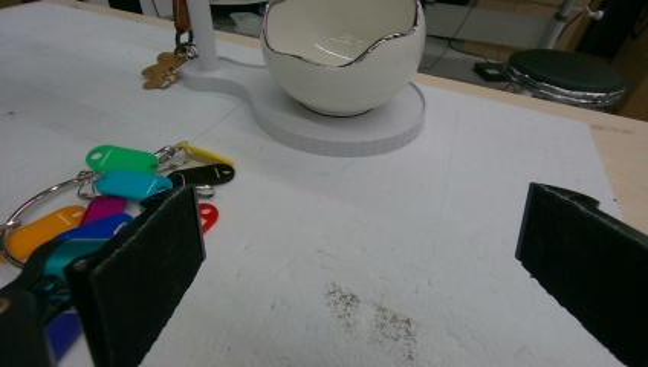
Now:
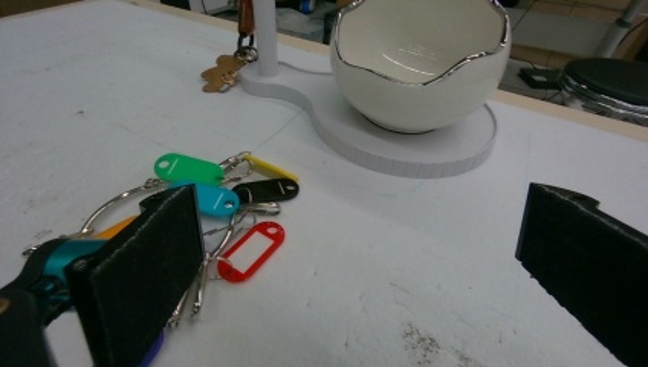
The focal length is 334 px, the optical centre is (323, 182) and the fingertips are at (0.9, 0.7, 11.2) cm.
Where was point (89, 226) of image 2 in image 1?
[16, 218]
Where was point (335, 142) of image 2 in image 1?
[271, 129]
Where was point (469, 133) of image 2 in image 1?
[399, 114]
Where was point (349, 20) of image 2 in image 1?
[277, 11]
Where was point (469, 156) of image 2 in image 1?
[397, 134]
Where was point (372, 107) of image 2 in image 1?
[304, 93]
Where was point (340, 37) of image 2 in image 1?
[267, 26]
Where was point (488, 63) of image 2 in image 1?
[404, 44]
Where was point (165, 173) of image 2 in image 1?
[98, 164]
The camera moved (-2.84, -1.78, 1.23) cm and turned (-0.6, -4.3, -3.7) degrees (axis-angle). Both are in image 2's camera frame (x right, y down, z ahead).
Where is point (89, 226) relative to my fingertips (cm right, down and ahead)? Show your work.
In image 1: (16, 218)
Lens distortion: small
Without the rotation = (16, 218) rotated by (0.6, 4.3, 3.7) degrees = (58, 194)
Parallax in y = 194 − 226 = -32 px
Pixels from centre = 194 − 182 = 12 px
Depth = (focal length × move down − pixels from centre × move ahead) / parallax = (334 × (-1.78) − 12 × 1.23) / (-32) = (-594.52 − 14.76) / (-32) = -609.28 / (-32) = 19.0 cm
Right of the camera ≈ -13.5 cm
Down from the camera ≈ 2.5 cm
Offset = (right, down, depth) − fingertips = (-13.5, 2.5, 19.0) − (0.9, 0.7, 11.2) = (-14.4, 1.8, 7.8) cm
Between the fingers? no
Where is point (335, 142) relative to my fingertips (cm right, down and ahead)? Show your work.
In image 1: (271, 129)
Lens distortion: small
Without the rotation = (271, 129) rotated by (0.6, 4.3, 3.7) degrees = (300, 123)
Parallax in x = 300 − 335 = -35 px
Pixels from centre = 300 − 323 = -23 px
Depth = (focal length × move right − pixels from centre × move ahead) / parallax = (334 × (-2.84) − (-23) × 1.23) / (-35) = (-948.56 − (-28.29)) / (-35) = -920.27 / (-35) = 26.3 cm
Right of the camera = (x − centre x) × depth / focal length = (335 − 323) × 26.3 / 334 = 0.9 cm
Down from the camera = (y − centre y) × depth / focal length = (142 − 182) × 26.3 / 334 = -3.1 cm
Offset = (right, down, depth) − fingertips = (0.9, -3.1, 26.3) − (0.9, 0.7, 11.2) = (0.0, -3.8, 15.1) cm
Between the fingers? no
